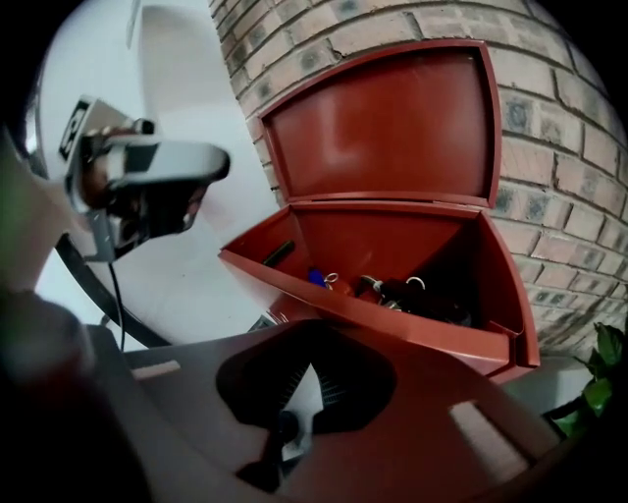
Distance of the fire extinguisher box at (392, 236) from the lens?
219 millimeters

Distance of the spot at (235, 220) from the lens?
329 millimeters

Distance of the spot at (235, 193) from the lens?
307 millimeters

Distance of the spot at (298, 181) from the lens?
281 millimeters

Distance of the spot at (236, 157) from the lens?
280 millimeters

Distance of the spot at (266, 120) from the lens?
227 millimeters

